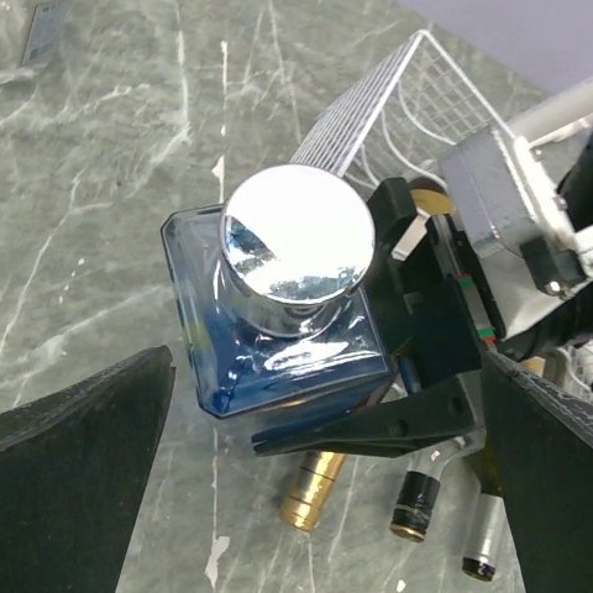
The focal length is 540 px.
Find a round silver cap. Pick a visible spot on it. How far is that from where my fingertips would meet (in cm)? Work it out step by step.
Where the fingertips would meet: at (325, 362), depth ≈ 14.9 cm
Round silver cap: at (295, 216), depth ≈ 11.9 cm
Forward = object depth - fingertip depth = 11.9 - 14.9 = -3.0 cm
Right of the fingertips ≈ -0.5 cm
Down from the fingertips ≈ -3.6 cm
Straight-line distance = √(forward² + right² + down²) = √((-3.0)² + (-0.5)² + (-3.6)²) = 4.7 cm
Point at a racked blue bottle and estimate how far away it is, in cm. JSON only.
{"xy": [269, 253], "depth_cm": 11.5}
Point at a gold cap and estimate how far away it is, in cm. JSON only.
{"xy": [316, 488], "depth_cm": 38.5}
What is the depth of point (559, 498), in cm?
9.4
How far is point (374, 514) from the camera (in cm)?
45.9
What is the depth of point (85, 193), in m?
0.37
